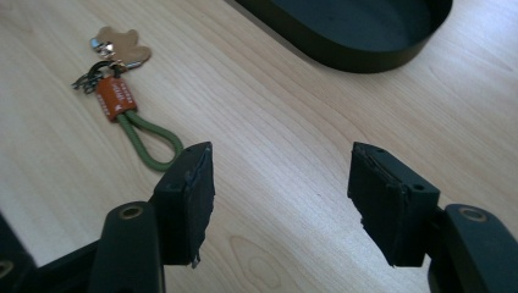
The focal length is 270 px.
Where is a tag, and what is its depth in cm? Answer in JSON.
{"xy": [114, 94], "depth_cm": 21.2}
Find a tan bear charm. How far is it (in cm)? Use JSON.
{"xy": [114, 45], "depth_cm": 24.1}
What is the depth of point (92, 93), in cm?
22.6
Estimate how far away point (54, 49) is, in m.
0.244
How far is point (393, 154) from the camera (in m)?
0.210
